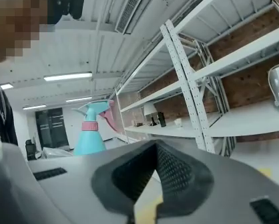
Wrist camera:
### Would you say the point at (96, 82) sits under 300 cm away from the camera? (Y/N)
N

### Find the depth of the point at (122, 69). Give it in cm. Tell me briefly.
Maybe 354.1 cm.

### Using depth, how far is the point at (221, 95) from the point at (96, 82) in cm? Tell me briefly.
Around 447.5 cm, point to point.

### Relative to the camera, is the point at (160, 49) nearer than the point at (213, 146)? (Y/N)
N

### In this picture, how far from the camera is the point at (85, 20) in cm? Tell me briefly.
Its depth is about 122.7 cm.

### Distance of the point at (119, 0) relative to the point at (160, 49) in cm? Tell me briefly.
About 119.2 cm apart.

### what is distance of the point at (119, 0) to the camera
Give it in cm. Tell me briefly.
Close to 98.7 cm.

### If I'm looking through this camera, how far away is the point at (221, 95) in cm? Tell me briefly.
91.3 cm from the camera.

